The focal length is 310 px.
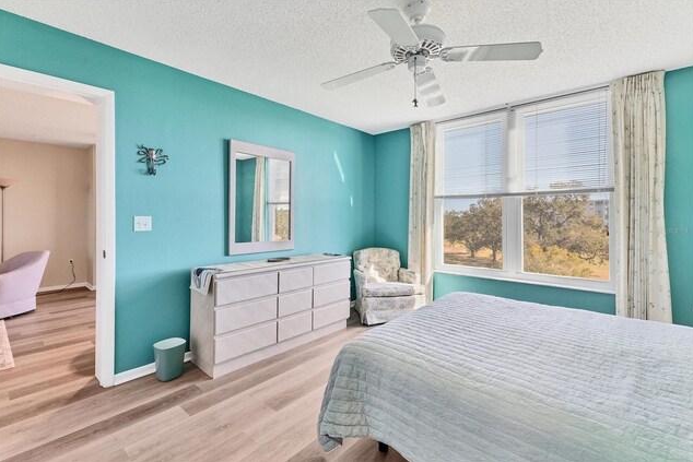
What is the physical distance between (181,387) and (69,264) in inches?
191

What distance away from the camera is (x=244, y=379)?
255 cm

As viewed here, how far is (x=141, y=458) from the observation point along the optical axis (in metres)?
1.69

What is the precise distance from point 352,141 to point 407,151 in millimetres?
790

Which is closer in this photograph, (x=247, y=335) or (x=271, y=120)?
(x=247, y=335)

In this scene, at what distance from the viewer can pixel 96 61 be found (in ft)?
7.58

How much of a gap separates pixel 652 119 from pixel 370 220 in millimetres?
3178

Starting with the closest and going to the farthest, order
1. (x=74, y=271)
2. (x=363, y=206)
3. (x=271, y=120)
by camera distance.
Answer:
(x=271, y=120), (x=363, y=206), (x=74, y=271)

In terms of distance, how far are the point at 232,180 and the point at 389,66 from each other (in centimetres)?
189

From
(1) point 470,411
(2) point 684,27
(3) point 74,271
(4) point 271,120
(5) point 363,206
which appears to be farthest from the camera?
(3) point 74,271

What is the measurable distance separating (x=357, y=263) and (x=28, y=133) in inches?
209

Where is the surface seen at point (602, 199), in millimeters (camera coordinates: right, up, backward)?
(2524, 314, -3089)

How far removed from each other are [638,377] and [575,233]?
2374 mm

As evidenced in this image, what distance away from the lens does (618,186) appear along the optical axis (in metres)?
2.85

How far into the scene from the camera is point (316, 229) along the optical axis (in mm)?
4008

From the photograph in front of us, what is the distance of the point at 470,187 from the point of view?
3.92m

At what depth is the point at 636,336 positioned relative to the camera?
67.8 inches

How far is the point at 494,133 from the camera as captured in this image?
3722 mm

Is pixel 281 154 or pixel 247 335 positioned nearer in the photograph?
pixel 247 335

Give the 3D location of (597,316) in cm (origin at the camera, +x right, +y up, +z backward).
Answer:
(168, -57, -210)

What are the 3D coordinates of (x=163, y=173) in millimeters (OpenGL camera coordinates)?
(-1557, 494, -2666)

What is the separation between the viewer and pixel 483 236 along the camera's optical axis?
385 cm

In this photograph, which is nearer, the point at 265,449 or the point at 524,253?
the point at 265,449
